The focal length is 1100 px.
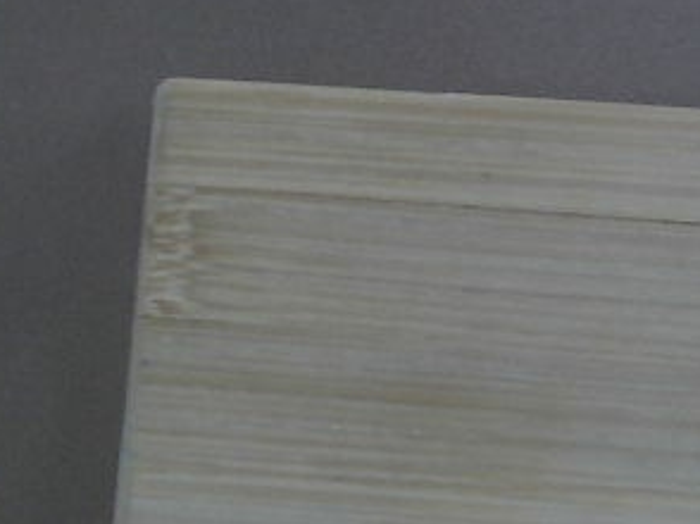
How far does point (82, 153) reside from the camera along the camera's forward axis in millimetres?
212

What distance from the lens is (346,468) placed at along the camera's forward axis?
186 millimetres

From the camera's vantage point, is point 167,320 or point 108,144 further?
point 108,144

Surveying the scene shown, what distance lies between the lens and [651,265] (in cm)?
18.5

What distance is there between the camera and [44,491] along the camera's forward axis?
0.207 meters

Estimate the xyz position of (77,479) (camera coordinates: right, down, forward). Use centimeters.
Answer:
(-5.0, 4.0, 20.6)

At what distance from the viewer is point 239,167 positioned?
0.193 metres

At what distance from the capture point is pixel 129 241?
210mm

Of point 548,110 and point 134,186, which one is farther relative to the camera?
point 134,186

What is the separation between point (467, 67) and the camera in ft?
0.677

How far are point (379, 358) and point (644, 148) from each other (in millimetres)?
58

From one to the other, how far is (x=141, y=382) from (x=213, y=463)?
0.061ft

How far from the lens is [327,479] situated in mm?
186

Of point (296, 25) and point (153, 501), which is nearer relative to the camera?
point (153, 501)

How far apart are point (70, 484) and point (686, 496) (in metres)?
0.111

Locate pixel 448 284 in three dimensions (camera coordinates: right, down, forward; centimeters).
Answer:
(1.7, 0.4, 18.8)

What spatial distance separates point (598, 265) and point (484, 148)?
2.8 cm

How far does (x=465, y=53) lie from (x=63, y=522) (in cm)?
11.5

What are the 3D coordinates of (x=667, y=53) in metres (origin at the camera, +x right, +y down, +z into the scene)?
(0.059, -0.039, 0.203)

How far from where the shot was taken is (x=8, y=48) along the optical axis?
21.6cm

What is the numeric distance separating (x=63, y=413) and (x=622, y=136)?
4.47 inches
